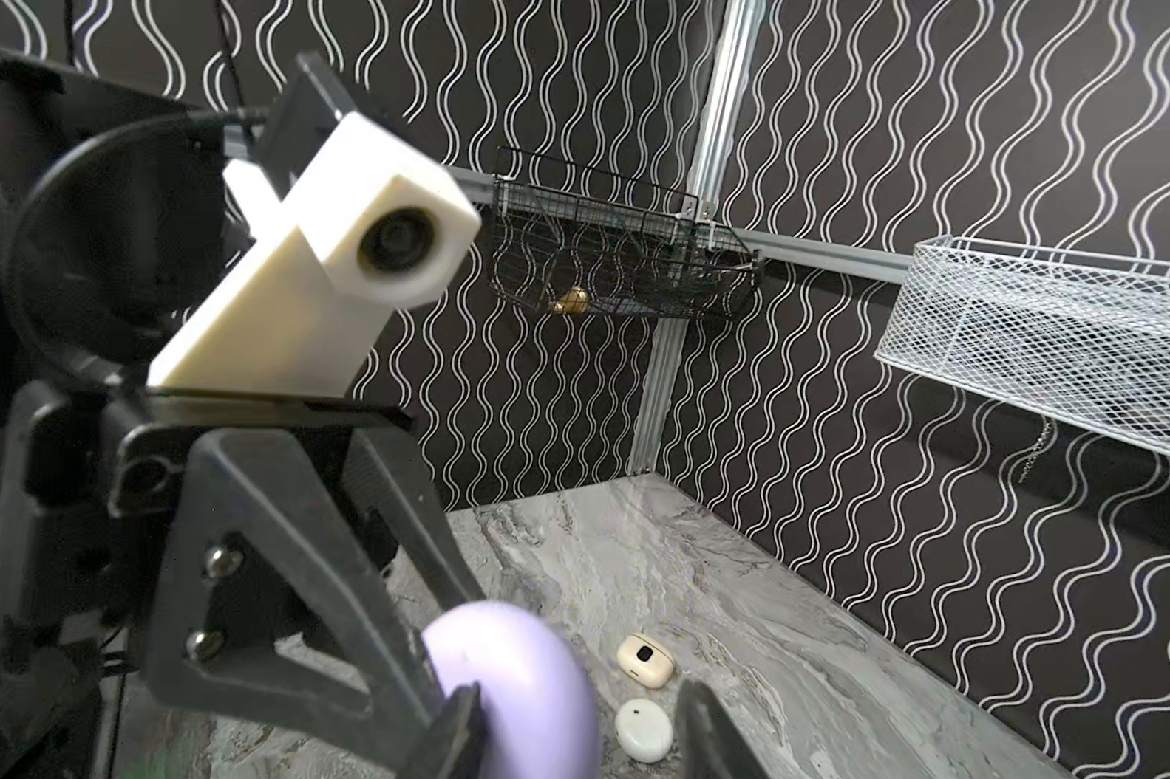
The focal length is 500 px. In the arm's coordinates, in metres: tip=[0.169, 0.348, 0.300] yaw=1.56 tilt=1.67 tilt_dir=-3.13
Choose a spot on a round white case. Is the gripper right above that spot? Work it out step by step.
Round white case: pixel (644, 729)
Spot straight below the gripper: (566, 755)
Gap right in the picture: about 0.107 m
Gap up in the picture: about 0.232 m
Picture right, in the arm's axes = (cos(yaw), sin(yaw)) = (cos(1.56), sin(1.56)) = (0.011, 1.000)
Picture up, in the arm's axes = (-sin(yaw), cos(yaw)) = (-1.000, 0.011)
Move = gap right * picture right + gap up * picture up = 0.107 * (0.011, 1.000) + 0.232 * (-1.000, 0.011) = (-0.231, 0.110) m
Goal = tip + move = (0.169, 0.348) + (-0.231, 0.110) = (-0.062, 0.458) m
Distance to move = sqrt((-0.231)^2 + 0.110^2) = 0.256 m
Lined up (within 0.02 m)? 0.256 >= 0.02, so no
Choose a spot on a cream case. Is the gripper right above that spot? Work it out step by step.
Cream case: pixel (644, 659)
Spot straight below the gripper: (566, 755)
Gap right in the picture: about 0.117 m
Gap up in the picture: about 0.305 m
Picture right, in the arm's axes = (cos(yaw), sin(yaw)) = (cos(1.56), sin(1.56)) = (0.011, 1.000)
Picture up, in the arm's axes = (-sin(yaw), cos(yaw)) = (-1.000, 0.011)
Move = gap right * picture right + gap up * picture up = 0.117 * (0.011, 1.000) + 0.305 * (-1.000, 0.011) = (-0.304, 0.120) m
Goal = tip + move = (0.169, 0.348) + (-0.304, 0.120) = (-0.135, 0.468) m
Distance to move = sqrt((-0.304)^2 + 0.120^2) = 0.327 m
Lined up (within 0.02 m)? 0.327 >= 0.02, so no
